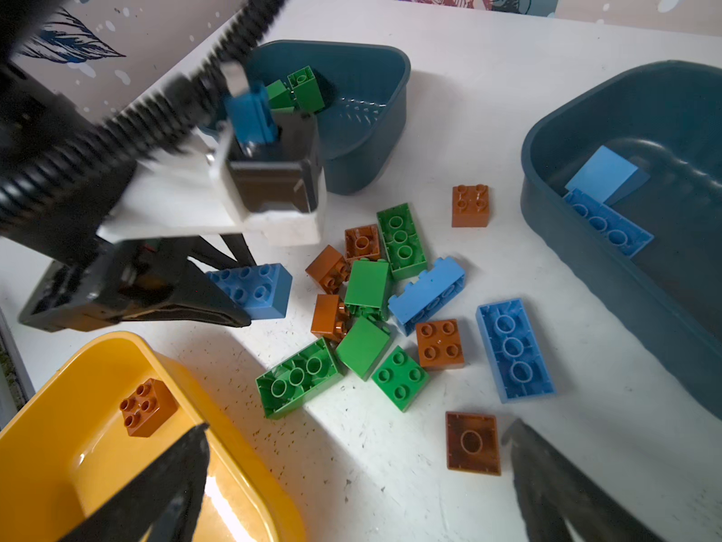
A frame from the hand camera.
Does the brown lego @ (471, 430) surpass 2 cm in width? Yep.
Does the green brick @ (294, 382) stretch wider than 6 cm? Nope.
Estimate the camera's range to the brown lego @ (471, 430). 20.0 cm.
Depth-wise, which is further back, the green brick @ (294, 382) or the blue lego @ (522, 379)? The green brick.
